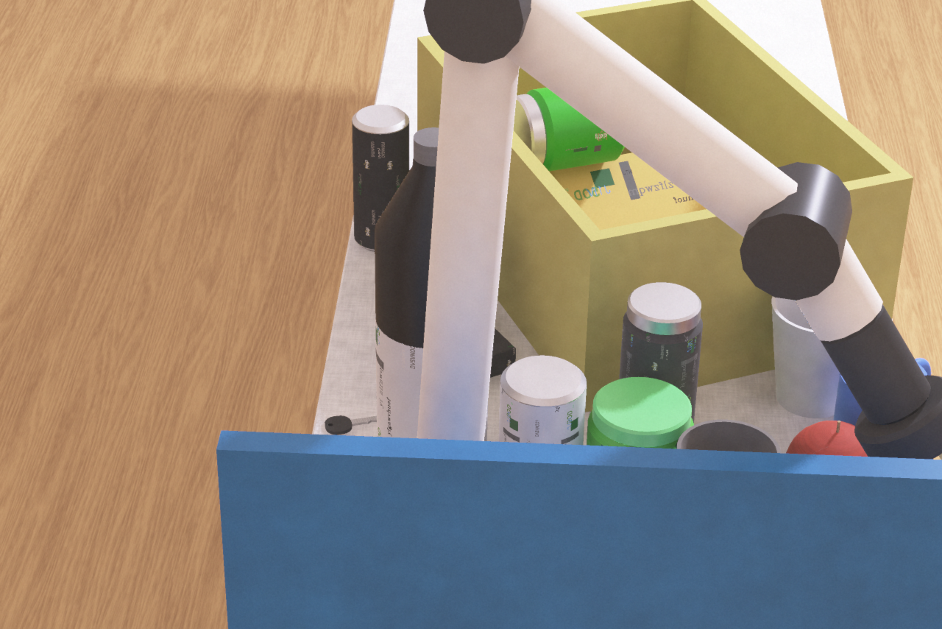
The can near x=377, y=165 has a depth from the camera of 1.90 metres.
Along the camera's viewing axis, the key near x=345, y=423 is 1.72 metres out.
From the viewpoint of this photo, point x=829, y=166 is 1.85 metres away.
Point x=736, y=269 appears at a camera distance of 1.72 metres.
